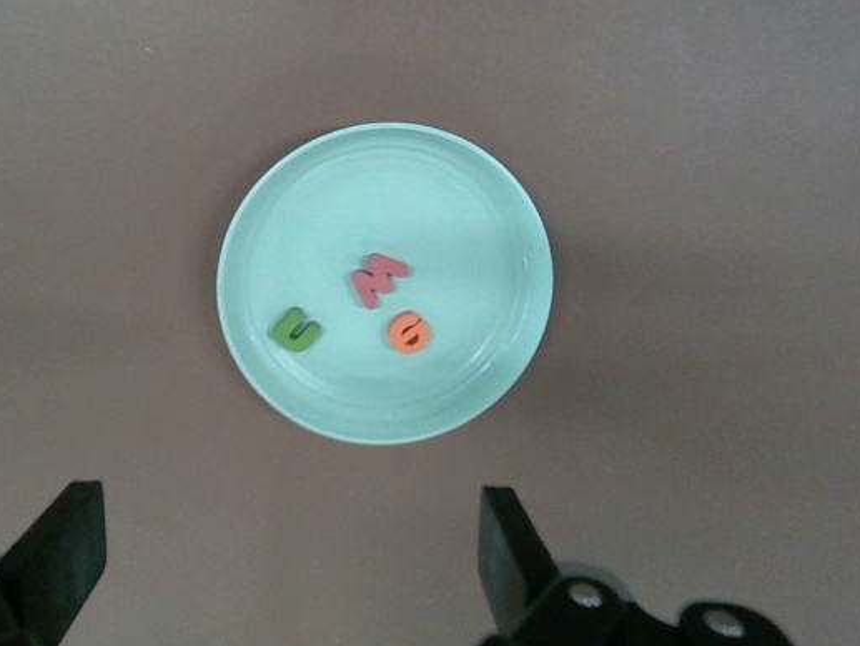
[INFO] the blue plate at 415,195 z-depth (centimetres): 38.5
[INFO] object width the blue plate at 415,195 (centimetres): 19.7
